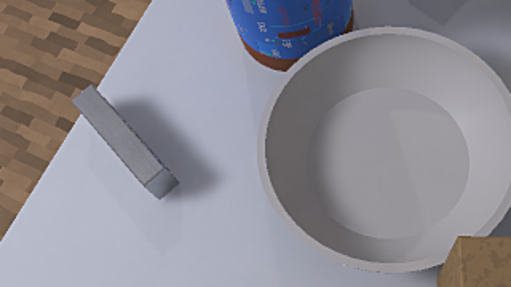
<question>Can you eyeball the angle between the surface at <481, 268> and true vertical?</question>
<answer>90°</answer>
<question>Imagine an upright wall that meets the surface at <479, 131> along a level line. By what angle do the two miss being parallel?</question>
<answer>44°</answer>
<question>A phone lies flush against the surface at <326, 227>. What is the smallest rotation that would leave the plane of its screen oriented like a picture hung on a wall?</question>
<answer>44°</answer>
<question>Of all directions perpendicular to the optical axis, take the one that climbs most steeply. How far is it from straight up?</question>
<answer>65°</answer>
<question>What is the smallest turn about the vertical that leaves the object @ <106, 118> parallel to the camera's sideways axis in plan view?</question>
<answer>49°</answer>
